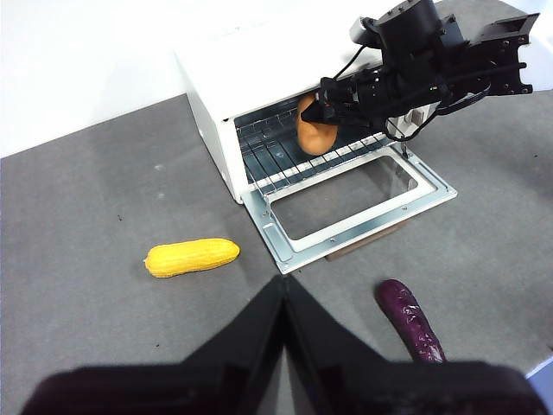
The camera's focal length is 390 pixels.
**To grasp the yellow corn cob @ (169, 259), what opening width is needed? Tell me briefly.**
The width across the yellow corn cob @ (169, 259) works out to 1.7 in.

